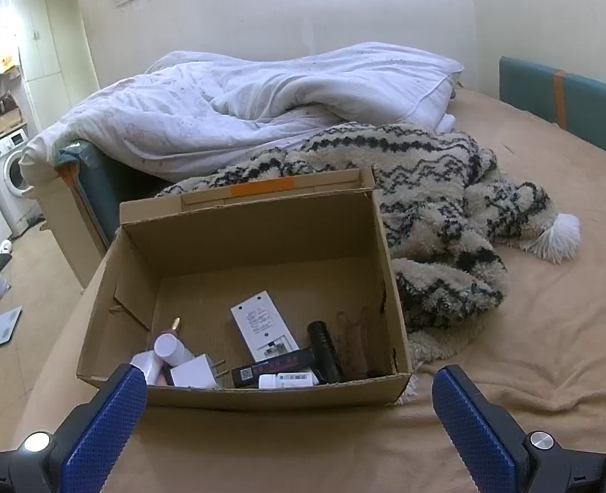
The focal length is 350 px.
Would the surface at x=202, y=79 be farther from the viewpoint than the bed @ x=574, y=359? yes
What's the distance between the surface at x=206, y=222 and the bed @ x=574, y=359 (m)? They're about 0.427 metres apart.
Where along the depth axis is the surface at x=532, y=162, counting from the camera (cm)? I'd estimate 71.6 centimetres.
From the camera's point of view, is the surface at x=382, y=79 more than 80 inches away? no
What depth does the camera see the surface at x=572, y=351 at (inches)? About 10.9 inches from the camera.
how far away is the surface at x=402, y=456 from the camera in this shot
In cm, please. The surface at x=402, y=456 sits about 24.2 centimetres away.
